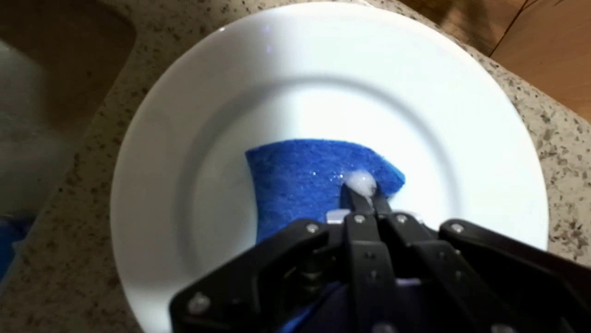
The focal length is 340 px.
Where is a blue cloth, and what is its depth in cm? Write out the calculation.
Location: (295, 185)
Endpoints: (255, 196), (380, 155)
Size in pixels = sqrt((380 - 255)**2 + (196 - 155)**2) = 132 px
Physical size ~ 6.9 cm
Depth = focal length * physical size / size in pixels = 340 * 6.9 / 132 = 17.8 cm
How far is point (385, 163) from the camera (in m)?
0.176
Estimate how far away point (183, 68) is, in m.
0.168
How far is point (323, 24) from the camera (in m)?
0.166
